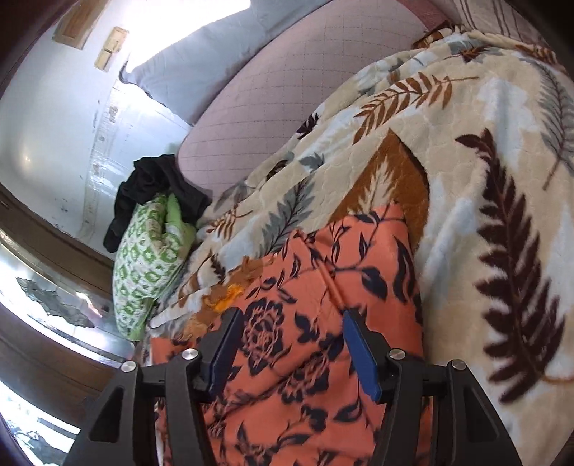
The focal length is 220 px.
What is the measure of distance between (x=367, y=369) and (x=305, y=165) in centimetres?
29.2

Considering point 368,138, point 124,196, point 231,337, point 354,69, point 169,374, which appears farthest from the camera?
point 124,196

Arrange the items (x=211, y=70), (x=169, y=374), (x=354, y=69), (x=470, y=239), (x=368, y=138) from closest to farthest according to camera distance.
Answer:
(x=169, y=374), (x=470, y=239), (x=368, y=138), (x=354, y=69), (x=211, y=70)

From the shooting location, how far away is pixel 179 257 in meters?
0.461

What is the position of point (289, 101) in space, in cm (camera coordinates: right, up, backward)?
(-0.3, 27.6, -33.3)

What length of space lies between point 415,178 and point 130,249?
610 millimetres

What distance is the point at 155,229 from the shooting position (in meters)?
0.467

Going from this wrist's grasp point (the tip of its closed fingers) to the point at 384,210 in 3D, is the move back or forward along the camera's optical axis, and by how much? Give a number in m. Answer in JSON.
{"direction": "forward", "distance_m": 0.027}

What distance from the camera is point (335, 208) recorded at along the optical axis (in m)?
0.231

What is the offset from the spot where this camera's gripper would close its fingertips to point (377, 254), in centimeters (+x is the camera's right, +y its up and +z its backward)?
(5.8, 3.5, -1.3)

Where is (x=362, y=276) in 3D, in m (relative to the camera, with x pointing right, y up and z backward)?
(0.048, -0.016, -0.143)

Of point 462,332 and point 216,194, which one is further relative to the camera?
point 216,194

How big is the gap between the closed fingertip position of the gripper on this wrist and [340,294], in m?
0.040

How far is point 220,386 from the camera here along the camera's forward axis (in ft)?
0.228

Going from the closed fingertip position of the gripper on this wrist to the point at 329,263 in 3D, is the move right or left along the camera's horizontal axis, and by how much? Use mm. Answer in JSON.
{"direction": "right", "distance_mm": 30}

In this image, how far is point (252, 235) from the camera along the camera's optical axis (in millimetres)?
320

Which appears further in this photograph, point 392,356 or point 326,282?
point 326,282

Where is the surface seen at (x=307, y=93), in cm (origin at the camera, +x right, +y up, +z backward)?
(2.9, 28.6, -31.8)

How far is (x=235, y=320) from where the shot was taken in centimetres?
10.1

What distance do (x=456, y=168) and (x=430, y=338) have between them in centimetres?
13.9

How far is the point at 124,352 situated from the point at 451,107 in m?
1.447

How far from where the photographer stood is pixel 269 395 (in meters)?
0.160

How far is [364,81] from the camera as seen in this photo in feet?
0.889

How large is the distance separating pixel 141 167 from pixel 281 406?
63.6 centimetres

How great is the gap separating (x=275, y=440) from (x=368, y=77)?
487 mm

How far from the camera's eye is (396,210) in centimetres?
15.1

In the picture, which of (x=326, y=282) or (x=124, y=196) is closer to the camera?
(x=326, y=282)
